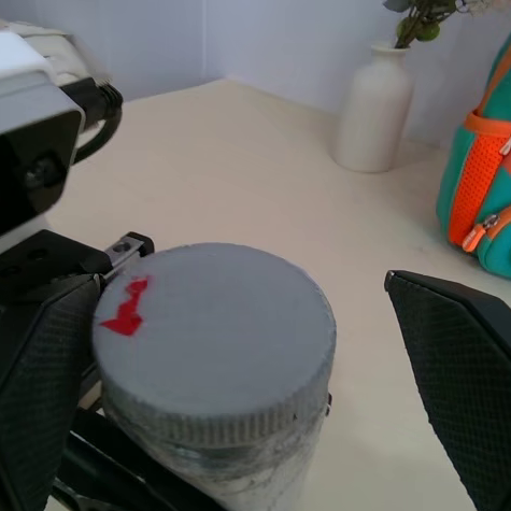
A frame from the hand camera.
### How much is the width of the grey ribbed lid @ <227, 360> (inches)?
1.7 in.

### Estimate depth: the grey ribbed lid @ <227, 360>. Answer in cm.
7.4 cm.

